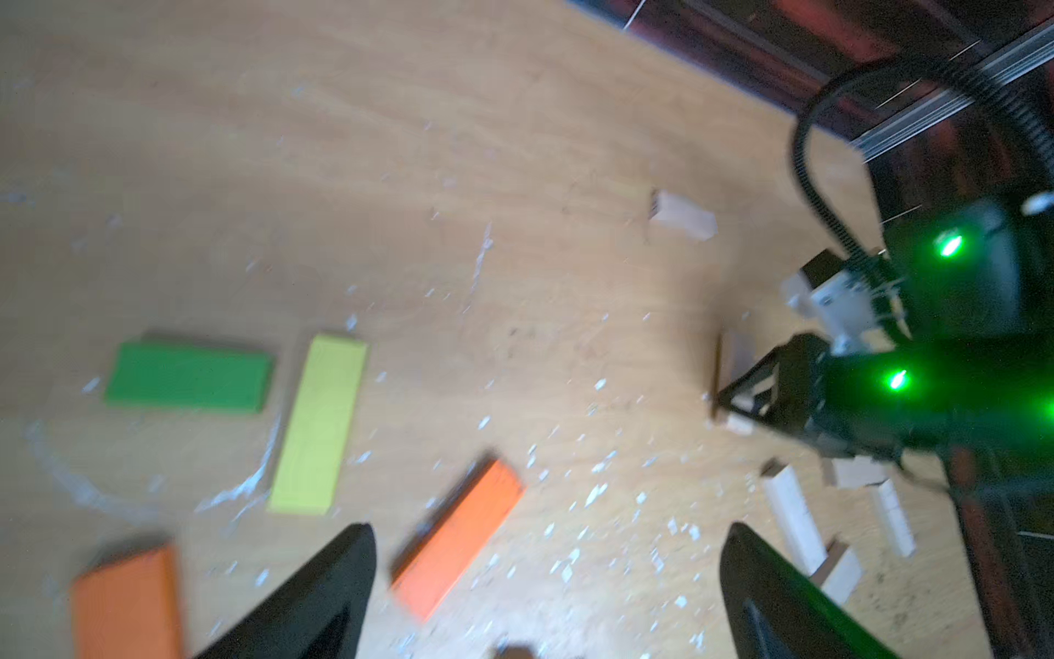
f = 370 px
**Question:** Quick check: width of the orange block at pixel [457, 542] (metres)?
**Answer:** 0.03m.

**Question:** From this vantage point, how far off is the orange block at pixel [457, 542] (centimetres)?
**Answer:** 23cm.

